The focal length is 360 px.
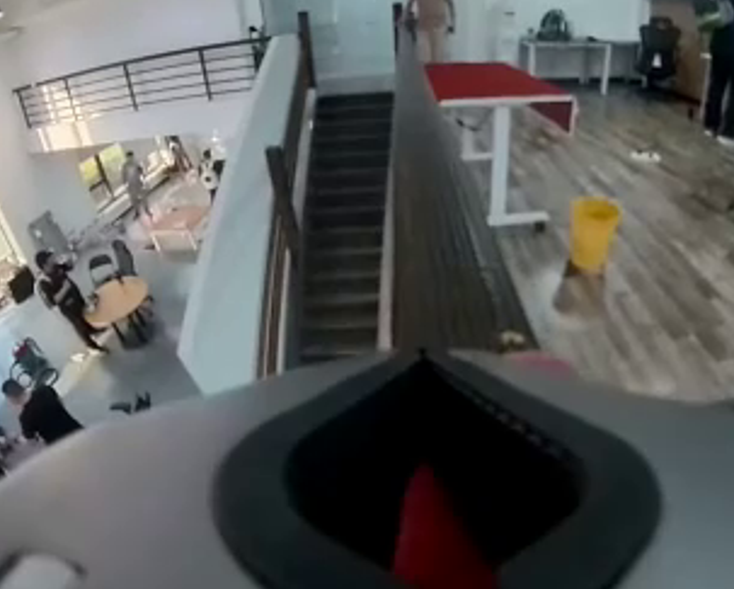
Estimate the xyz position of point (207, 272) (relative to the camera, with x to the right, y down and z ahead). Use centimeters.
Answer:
(-98.5, -10.0, 223.2)

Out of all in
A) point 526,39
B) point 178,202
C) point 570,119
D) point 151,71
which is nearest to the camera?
point 570,119

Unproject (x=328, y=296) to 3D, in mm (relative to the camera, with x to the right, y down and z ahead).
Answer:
(-365, 28, 3535)

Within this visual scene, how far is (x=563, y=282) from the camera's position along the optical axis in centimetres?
132.9

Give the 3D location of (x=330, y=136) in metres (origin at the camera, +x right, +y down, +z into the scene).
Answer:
(-0.462, -1.808, 3.986)

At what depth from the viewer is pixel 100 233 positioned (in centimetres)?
651.3

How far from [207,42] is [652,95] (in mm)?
5813

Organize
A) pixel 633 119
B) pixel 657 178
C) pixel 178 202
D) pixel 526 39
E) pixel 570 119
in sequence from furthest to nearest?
pixel 178 202, pixel 526 39, pixel 633 119, pixel 657 178, pixel 570 119

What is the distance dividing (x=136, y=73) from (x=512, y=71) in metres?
5.081

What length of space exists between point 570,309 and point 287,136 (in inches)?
120.75

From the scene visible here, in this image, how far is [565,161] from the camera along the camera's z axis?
6.906 ft

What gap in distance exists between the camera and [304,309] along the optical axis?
11.530 feet

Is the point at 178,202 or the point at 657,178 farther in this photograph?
the point at 178,202

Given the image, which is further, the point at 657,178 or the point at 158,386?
the point at 158,386

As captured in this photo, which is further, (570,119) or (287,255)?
(287,255)

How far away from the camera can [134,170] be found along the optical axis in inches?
267.95

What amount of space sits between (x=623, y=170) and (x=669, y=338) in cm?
142.4

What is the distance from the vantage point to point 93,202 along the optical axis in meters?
6.490

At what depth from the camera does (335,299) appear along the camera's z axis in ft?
11.532

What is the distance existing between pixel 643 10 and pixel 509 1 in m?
1.928

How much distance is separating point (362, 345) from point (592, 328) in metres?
2.331

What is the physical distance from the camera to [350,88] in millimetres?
4525

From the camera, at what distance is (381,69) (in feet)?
15.892
